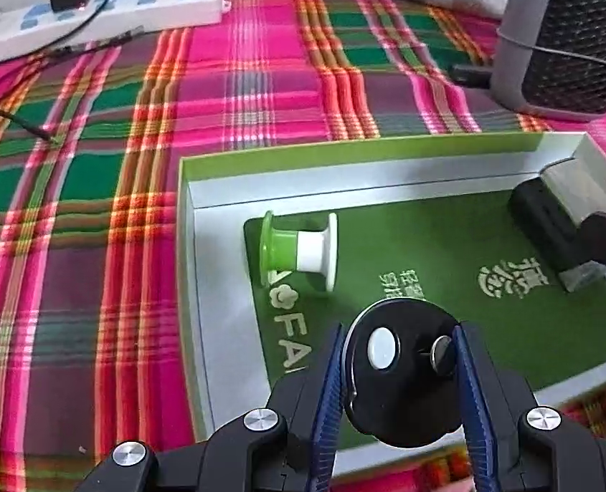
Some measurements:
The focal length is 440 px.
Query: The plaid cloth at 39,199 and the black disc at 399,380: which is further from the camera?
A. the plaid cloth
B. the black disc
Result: A.
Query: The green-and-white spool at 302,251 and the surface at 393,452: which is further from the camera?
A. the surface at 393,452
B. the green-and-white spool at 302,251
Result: B.
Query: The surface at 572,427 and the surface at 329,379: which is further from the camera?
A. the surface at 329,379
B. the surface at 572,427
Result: A.
